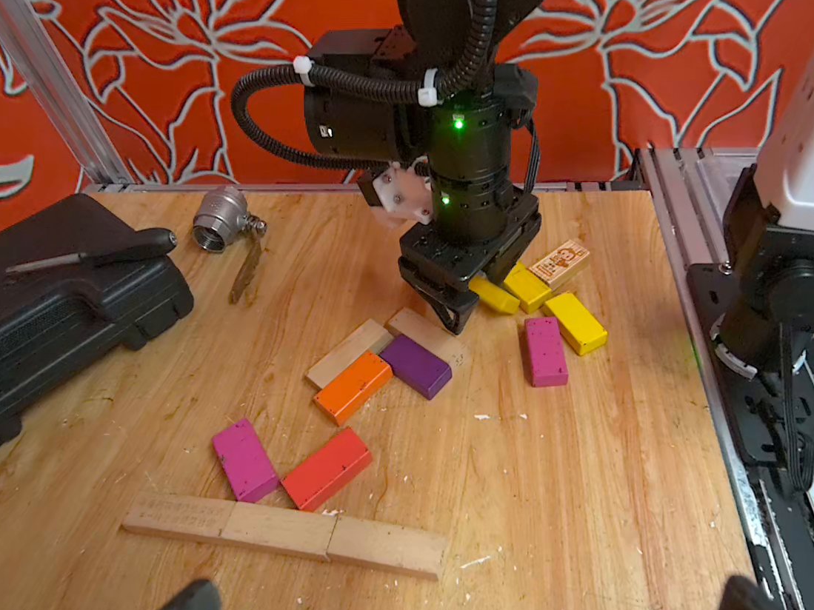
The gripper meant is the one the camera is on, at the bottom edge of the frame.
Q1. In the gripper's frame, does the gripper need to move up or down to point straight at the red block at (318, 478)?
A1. For pointing at the red block at (318, 478), the required vertical shift in the end effector's frame is down.

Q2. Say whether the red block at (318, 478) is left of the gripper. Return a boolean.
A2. true

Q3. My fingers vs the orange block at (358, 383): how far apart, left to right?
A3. 3.6 inches to the left, approximately.

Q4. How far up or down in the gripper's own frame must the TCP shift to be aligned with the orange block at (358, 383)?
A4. For the arm to point straight at the orange block at (358, 383), its up/down shift in the gripper's own frame is 5.7 inches down.

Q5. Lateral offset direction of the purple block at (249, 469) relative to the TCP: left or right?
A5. It's left for the purple block at (249, 469).

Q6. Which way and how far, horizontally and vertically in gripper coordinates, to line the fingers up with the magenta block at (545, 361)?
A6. Move the gripper 2.6 inches to the right and 5.1 inches down.

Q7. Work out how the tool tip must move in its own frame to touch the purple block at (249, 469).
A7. The TCP reaches the purple block at (249, 469) after a tool-frame translation of 6.4 inches to the left, 6.8 inches down and 8.7 inches forward.

